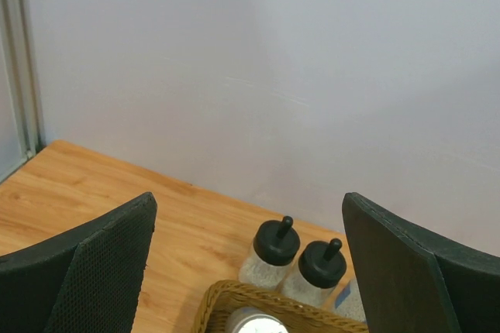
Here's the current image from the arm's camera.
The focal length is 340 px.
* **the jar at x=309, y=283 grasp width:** 5.7 centimeters.
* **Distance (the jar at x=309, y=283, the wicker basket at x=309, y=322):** 5.2 centimeters.
